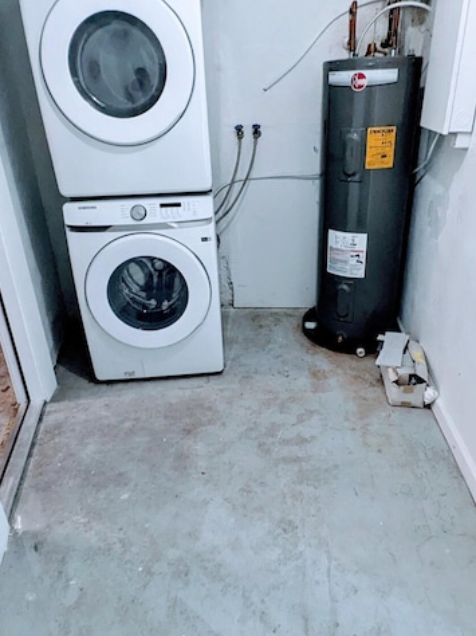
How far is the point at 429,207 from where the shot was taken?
78.9 inches

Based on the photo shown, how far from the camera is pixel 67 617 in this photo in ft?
4.29

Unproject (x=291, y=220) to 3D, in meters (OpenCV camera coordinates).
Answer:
(0.31, -0.56, 2.55)

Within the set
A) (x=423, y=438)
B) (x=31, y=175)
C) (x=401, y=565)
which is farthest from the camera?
(x=31, y=175)

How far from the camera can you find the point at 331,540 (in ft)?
4.81

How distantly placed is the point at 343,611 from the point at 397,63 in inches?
75.7

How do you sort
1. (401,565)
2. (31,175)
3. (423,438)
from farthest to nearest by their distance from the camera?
(31,175) → (423,438) → (401,565)

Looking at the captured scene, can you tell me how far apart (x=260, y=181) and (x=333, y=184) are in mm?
520

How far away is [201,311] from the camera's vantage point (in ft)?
6.67

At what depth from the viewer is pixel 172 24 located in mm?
1537

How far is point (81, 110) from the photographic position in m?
1.63

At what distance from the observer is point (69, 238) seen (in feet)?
6.09

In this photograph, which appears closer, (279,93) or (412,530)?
(412,530)

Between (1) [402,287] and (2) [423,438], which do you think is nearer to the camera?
(2) [423,438]

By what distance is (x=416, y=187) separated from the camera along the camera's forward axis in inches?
84.9

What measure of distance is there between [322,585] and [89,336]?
136cm

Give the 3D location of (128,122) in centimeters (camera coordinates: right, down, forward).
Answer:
(-40, -72, 166)

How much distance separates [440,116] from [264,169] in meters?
1.01

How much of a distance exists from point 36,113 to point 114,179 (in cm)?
82

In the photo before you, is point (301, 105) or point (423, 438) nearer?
point (423, 438)

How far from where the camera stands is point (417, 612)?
127 centimetres

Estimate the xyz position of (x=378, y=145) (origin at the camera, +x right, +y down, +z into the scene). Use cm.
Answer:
(61, -75, 191)

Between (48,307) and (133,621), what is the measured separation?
60.2 inches
